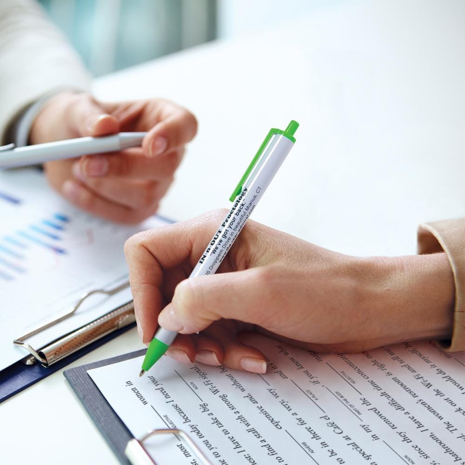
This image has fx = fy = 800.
The real-world length of the white and green pen at pixel (234, 220) comes to approximately 135 millimetres.
The camera sees the green pen clip at pixel (261, 151) at a depth of 371 millimetres.
At full length, the green pen clip at pixel (261, 151) measures close to 47 millimetres.
As the crow flies, the metal clipboard clip at pixel (79, 333) to the green pen clip at pixel (261, 151) is 125 millimetres.
